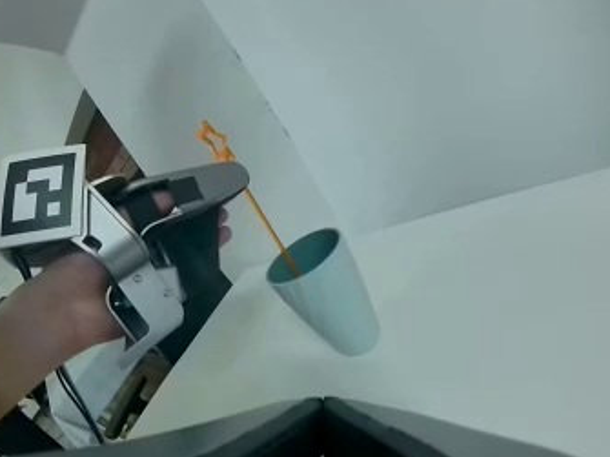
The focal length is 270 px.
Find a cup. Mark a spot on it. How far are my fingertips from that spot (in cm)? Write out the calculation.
Where the fingertips would meet: at (308, 398), depth ~ 10.7 cm
Cup: at (330, 295), depth ~ 23.3 cm
Ahead = object depth - fingertip depth = 23.3 - 10.7 = 12.6 cm
Right of the fingertips ~ 1.2 cm
Down from the fingertips ~ -3.0 cm
Distance = sqrt(ahead**2 + right**2 + down**2) = sqrt(12.6**2 + 1.2**2 + (-3.0)**2) = 13.0 cm
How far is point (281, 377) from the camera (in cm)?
31.2
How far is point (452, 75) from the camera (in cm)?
29.0
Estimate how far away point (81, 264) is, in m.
0.15
